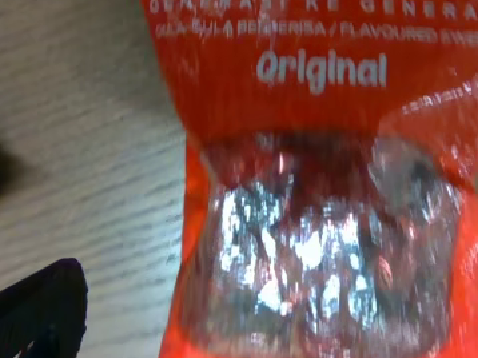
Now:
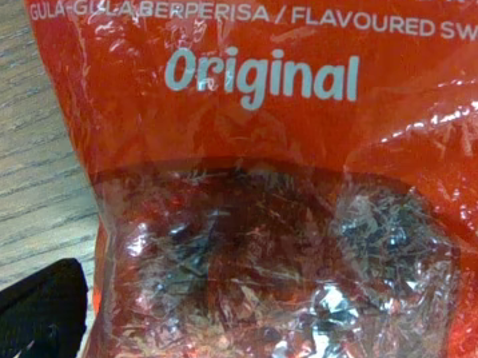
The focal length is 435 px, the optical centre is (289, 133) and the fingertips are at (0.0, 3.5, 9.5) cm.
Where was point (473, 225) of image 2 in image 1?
[468, 173]
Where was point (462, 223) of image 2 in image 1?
[460, 172]
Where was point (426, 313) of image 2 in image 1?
[437, 241]
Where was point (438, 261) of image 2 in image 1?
[444, 199]
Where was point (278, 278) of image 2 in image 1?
[334, 209]
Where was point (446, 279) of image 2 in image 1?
[451, 215]
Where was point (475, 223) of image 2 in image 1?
[470, 173]
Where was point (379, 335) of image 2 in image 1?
[405, 255]
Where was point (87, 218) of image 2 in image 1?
[171, 187]
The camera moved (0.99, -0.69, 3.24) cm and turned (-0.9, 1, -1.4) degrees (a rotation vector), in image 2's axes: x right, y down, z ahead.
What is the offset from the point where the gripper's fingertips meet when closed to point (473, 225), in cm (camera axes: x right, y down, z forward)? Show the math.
Same point in image 1: (468, 173)
Lens distortion: small
Without the rotation = (468, 173) rotated by (0.9, -1, 1.4) degrees = (458, 170)
Shift in y = 170 - 225 = -55 px
Pixels from centre = 170 - 133 = 37 px
Depth = (focal length · move down - pixels from centre · move ahead) / shift = (435 · (-0.69) - 37 · 3.24) / (-55) = (-300.15 - 119.88) / (-55) = -420.03 / (-55) = 7.6 cm
Right of the camera = (x - centre x) · depth / focal length = (473 - 289) · 7.6 / 435 = 3.2 cm
Down from the camera = (y - centre y) · depth / focal length = (225 - 133) · 7.6 / 435 = 1.6 cm
From the fingertips = (right, down, depth) - fingertips = (3.2, 1.6, 7.6) - (0.0, 3.5, 9.5) = (3.2, -1.9, -1.9) cm
If I closed now, would that point be between the fingertips? no
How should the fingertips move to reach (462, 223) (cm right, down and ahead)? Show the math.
Same point in image 1: (460, 172)
Lens distortion: small
Without the rotation = (460, 172) rotated by (0.9, -1, 1.4) degrees = (450, 169)
Shift in y = 169 - 223 = -54 px
Pixels from centre = 169 - 133 = 36 px
Depth = (focal length · move down - pixels from centre · move ahead) / shift = (435 · (-0.69) - 36 · 3.24) / (-54) = (-300.15 - 116.64) / (-54) = -416.79 / (-54) = 7.7 cm
Right of the camera = (x - centre x) · depth / focal length = (462 - 289) · 7.7 / 435 = 3.1 cm
Down from the camera = (y - centre y) · depth / focal length = (223 - 133) · 7.7 / 435 = 1.6 cm
From the fingertips = (right, down, depth) - fingertips = (3.1, 1.6, 7.7) - (0.0, 3.5, 9.5) = (3.1, -1.9, -1.8) cm
If I closed now, would that point be between the fingertips? no
